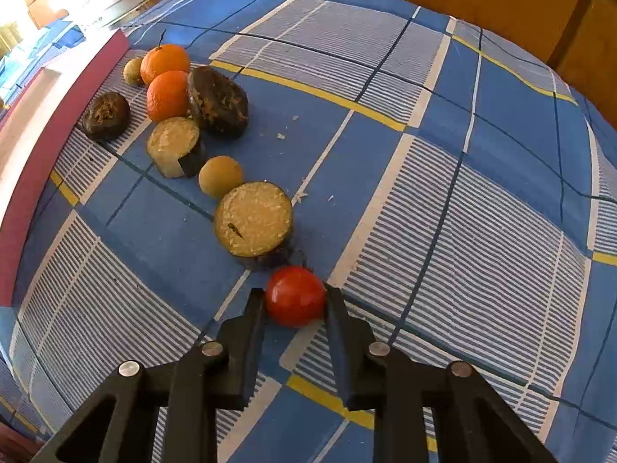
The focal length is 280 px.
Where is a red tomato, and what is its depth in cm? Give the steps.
Pixel: (294, 292)
Edge pixels: (291, 326), (298, 266)
Apparent size = √((298 − 291)² + (326 − 266)²) = 60 px
Actual size ≈ 2.5 cm
Distance from the camera = focal length × actual size / apparent size = 280 × 2.5 / 60 = 11.7 cm
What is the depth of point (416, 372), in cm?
6.9
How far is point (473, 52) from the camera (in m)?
0.19
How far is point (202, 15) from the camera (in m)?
0.24
